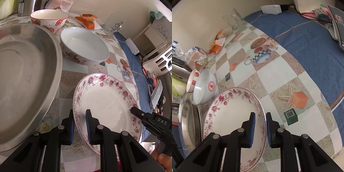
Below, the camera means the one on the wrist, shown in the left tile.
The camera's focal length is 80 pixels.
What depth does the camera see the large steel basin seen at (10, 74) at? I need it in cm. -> 9.0cm.
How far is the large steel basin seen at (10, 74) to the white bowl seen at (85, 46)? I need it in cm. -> 17.8cm.
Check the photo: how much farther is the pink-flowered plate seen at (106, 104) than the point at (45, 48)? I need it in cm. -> 5.8cm.
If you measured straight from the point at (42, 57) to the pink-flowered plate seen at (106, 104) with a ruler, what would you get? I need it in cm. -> 15.7cm.
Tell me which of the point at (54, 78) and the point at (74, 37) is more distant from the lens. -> The point at (74, 37).
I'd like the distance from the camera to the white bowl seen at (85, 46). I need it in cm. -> 19.2cm.
